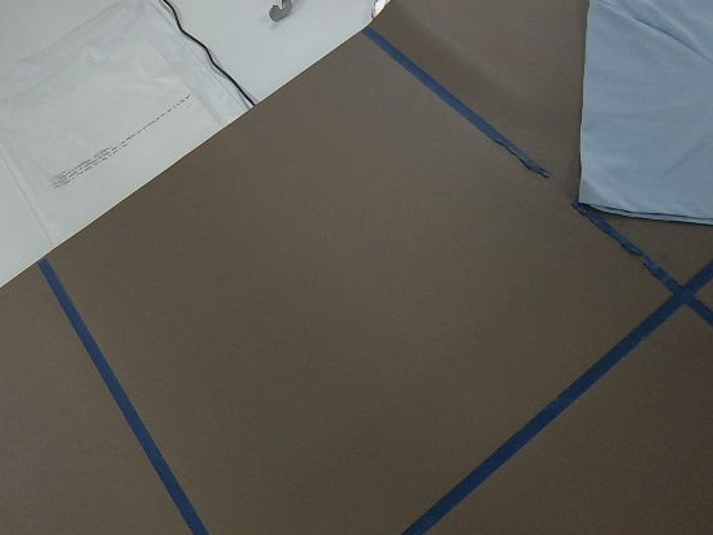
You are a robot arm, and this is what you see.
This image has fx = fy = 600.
Prompt: Along the viewing direction, how far away is the point at (659,447)?
Response: 43.5 centimetres

Prompt: What's the distance between the point at (637,73) and the point at (659,447)?
Response: 33.8 centimetres

Prompt: Using depth, how far is the point at (350,444) from the point at (504,173)?
Response: 27.1 centimetres

Prompt: Check whether the distance from the camera to the point at (350,444) is below 30 centimetres.
Response: no

Prompt: is the point at (339,96) nearer to camera compared to the point at (368,288)
Response: no

Prompt: Say the depth of the point at (504,173).
Response: 54.3 centimetres

Prompt: How distant is the point at (339,96) from the point at (368,288)?
Response: 21.0 centimetres

